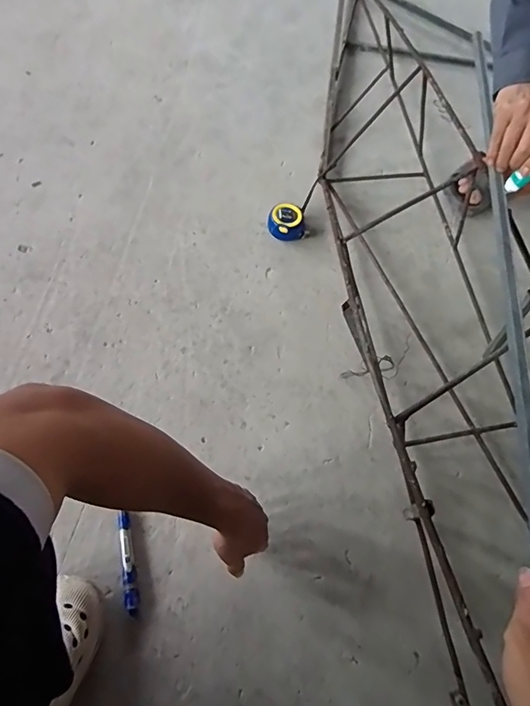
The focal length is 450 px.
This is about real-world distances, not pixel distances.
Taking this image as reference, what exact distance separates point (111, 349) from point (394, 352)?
0.495 metres

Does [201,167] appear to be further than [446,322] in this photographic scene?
Yes

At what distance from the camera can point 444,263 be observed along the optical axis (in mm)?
889

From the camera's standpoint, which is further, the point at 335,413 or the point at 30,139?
the point at 30,139

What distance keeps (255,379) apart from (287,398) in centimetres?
6.3

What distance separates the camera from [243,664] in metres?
0.594

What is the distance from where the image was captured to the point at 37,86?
1040mm

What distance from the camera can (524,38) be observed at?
60.0 centimetres

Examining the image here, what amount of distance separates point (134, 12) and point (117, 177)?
0.571 m

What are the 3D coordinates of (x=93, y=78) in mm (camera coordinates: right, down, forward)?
(-399, -638, 1054)

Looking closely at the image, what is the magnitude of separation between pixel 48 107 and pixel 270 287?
0.672m

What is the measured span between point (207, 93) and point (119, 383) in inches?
28.74

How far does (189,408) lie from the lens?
737mm

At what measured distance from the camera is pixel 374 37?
116.2 cm

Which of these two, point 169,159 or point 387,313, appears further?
point 169,159

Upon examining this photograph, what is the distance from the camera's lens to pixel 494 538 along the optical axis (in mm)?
678

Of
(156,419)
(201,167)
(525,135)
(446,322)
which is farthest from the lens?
(201,167)

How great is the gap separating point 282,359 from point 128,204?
45.6cm

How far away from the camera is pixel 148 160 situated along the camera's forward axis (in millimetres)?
964

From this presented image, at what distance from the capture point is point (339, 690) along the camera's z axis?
58.9 cm

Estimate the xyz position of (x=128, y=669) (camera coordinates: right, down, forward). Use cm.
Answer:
(-17.5, 40.4, 57.9)

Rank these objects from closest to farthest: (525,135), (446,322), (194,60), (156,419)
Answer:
(525,135) < (156,419) < (446,322) < (194,60)

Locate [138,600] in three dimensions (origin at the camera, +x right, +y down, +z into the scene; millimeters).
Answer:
(-168, 330, 604)
